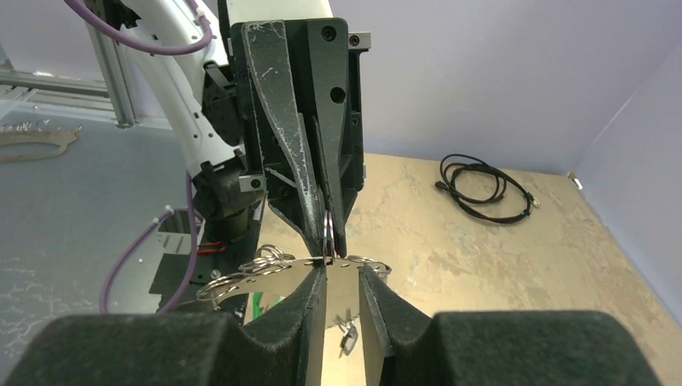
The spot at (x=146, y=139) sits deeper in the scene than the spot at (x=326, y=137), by 51.6cm.
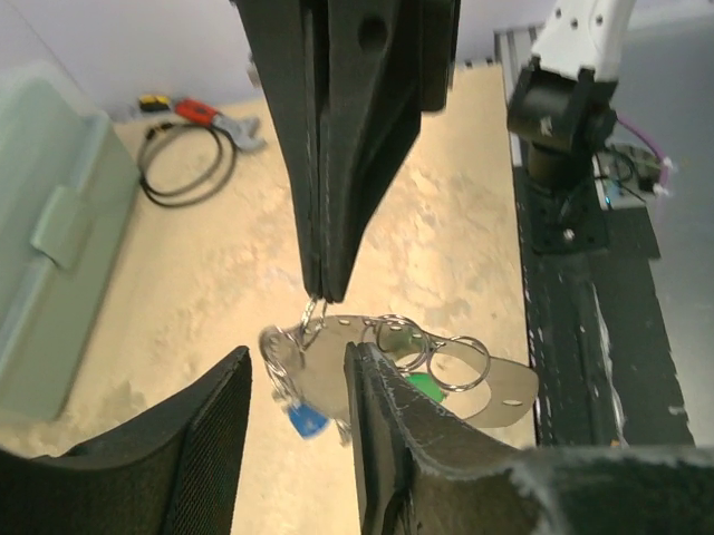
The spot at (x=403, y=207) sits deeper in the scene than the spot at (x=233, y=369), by 46.7cm.
